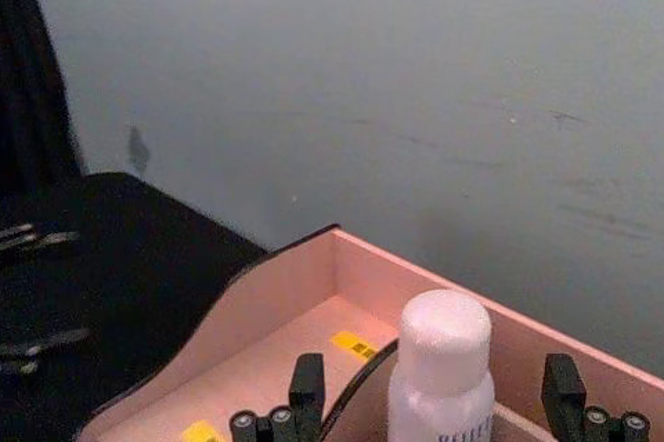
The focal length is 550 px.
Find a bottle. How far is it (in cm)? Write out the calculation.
Location: (440, 398)
Endpoints: (389, 386), (494, 386)
Apparent span = 494 - 389 = 105 px
Physical span ≈ 4.2 cm
Distance from the camera = focal length * physical span / apparent span = 550 * 4.2 / 105 = 22.0 cm
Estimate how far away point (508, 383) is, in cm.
31.2
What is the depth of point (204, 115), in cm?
61.6
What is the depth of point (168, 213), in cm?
69.2
